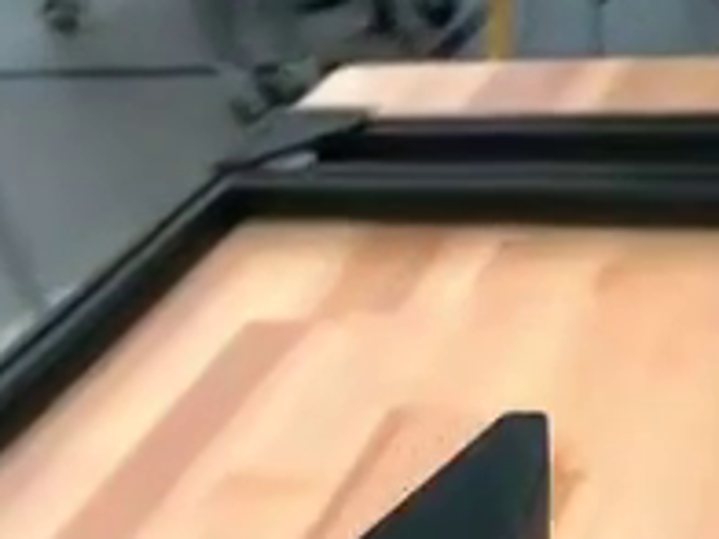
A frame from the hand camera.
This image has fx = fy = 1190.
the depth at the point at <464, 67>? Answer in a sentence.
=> The z-distance from the camera to the point at <464, 67> is 68.2 centimetres.
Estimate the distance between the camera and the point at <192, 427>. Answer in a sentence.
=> The point at <192, 427> sits 44.5 centimetres from the camera.
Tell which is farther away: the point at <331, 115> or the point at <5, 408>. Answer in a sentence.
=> Measured from the camera, the farther of the point at <331, 115> and the point at <5, 408> is the point at <331, 115>.
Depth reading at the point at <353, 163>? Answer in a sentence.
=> From the lens, the point at <353, 163> is about 58.7 centimetres away.
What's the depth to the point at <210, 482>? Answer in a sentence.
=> Relative to the camera, the point at <210, 482> sits at a depth of 41.4 centimetres.
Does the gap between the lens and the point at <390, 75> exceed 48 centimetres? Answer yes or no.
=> Yes.
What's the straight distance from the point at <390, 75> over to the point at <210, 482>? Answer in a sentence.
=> The vector from the point at <390, 75> to the point at <210, 482> has a length of 34.7 centimetres.
